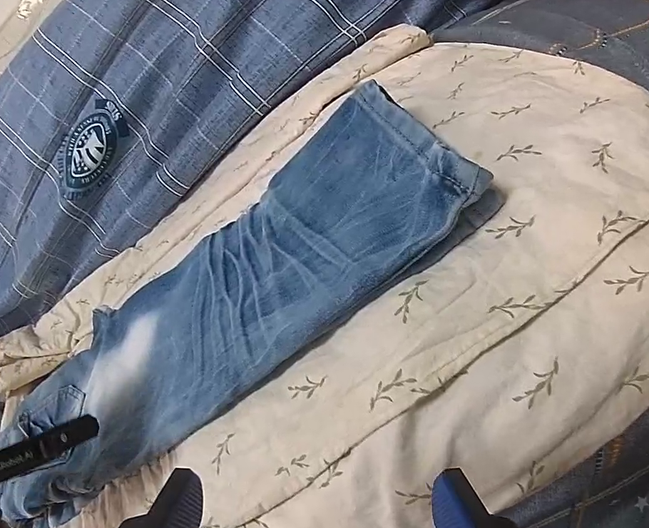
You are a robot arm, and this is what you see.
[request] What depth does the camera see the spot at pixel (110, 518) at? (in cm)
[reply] 27.1
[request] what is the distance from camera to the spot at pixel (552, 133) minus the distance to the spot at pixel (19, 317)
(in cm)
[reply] -40.8
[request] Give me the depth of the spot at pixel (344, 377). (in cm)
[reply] 22.1
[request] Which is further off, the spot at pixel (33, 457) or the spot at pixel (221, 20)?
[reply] spot at pixel (221, 20)
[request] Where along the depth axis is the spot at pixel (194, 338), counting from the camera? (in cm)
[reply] 30.6
